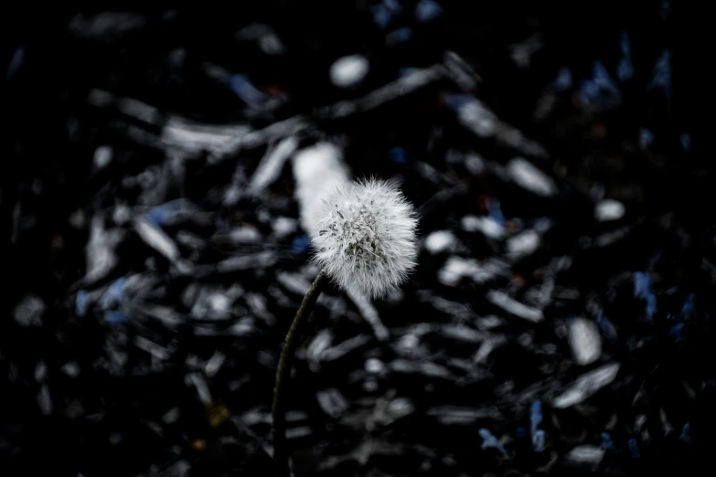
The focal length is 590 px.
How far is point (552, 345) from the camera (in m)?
0.310
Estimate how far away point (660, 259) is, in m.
0.313
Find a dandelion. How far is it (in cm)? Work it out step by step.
Position in the image: (354, 264)
Opposite edges: (277, 475), (390, 185)
Size in the image = sqrt((390 - 277)**2 + (475 - 185)**2) = 311 px
Actual size ~ 11.5 cm
Distance from the camera = focal length * actual size / size in the image = 590 * 11.5 / 311 = 21.8 cm
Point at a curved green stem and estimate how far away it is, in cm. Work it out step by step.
Position in the image: (285, 375)
Opposite edges: (276, 475), (322, 270)
Size in the image = sqrt((322 - 276)**2 + (475 - 270)**2) = 210 px
Actual size ~ 7.7 cm
Distance from the camera = focal length * actual size / size in the image = 590 * 7.7 / 210 = 21.6 cm
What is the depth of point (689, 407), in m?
0.246
